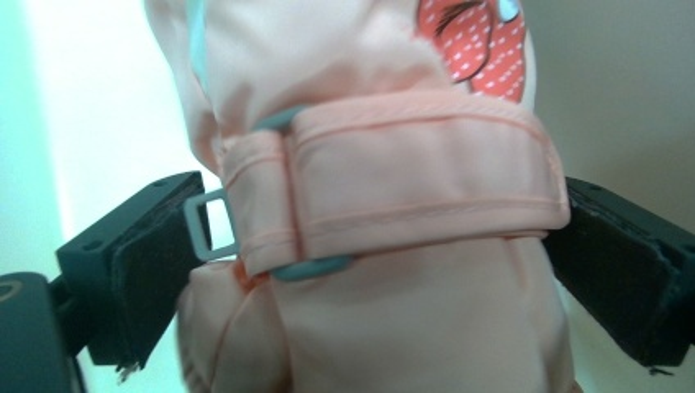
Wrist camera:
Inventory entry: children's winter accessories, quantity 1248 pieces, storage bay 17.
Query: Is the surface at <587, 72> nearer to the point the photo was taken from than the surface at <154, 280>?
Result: no
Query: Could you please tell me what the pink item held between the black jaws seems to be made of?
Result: Soft fabric
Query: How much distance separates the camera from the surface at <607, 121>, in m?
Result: 0.156 m
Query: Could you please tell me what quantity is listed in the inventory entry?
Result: 1248 pieces
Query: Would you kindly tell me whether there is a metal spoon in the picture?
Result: No
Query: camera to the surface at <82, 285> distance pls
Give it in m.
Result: 0.061 m
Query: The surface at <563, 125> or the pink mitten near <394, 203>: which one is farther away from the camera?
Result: the surface at <563, 125>
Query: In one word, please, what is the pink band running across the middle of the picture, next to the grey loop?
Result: Strap
